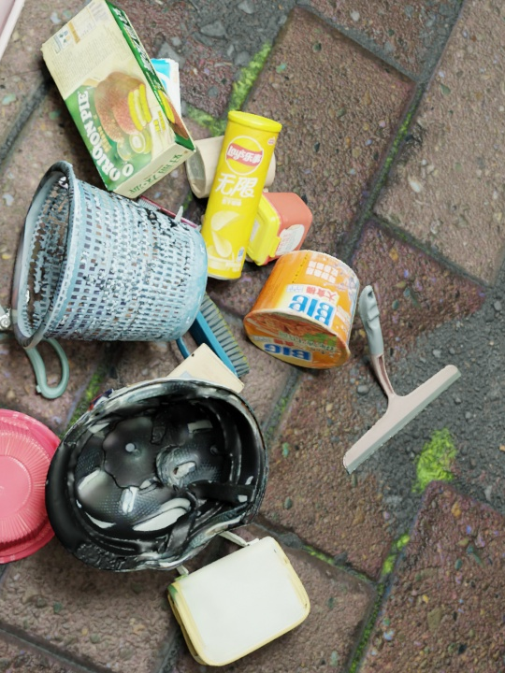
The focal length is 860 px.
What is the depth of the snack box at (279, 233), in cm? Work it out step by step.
Opposite edges: (263, 191), (263, 264)
True size across the view ≈ 10.2 cm
Apparent size = 264 - 191 = 73 px
Distance from the camera = focal length × true size / apparent size = 860 × 10.2 / 73 = 120.2 cm
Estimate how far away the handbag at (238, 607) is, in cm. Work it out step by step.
Opposite edges: (178, 624), (290, 561)
True size across the view ≈ 16.9 cm
Apparent size = √((290 - 178)² + (624 - 561)²) = 129 px
Distance from the camera = focal length × true size / apparent size = 860 × 16.9 / 129 = 112.7 cm
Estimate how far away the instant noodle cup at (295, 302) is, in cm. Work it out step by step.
Opposite edges: (301, 250), (301, 367)
True size across the view ≈ 16.1 cm
Apparent size = 367 - 250 = 117 px
Distance from the camera = focal length × true size / apparent size = 860 × 16.1 / 117 = 118.3 cm
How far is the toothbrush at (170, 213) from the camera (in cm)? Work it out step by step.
Opposite edges: (139, 198), (255, 234)
True size across the view ≈ 17.0 cm
Apparent size = √((255 - 139)² + (234 - 198)²) = 121 px
Distance from the camera = focal length × true size / apparent size = 860 × 17.0 / 121 = 120.8 cm
